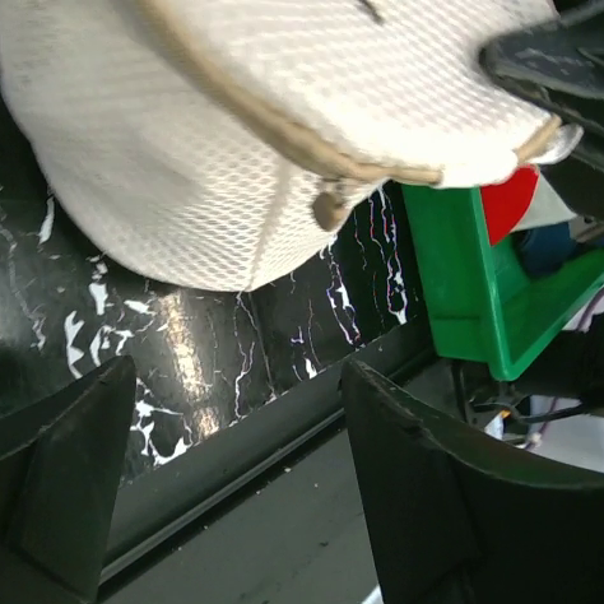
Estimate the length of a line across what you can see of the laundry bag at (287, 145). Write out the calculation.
Physical size ≈ 17.8 cm
Opposite edges: (33, 145), (574, 145)
Apparent size = 574 − 33 = 541 px
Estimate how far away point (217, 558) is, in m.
0.26
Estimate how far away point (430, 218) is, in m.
0.36
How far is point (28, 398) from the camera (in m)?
0.20
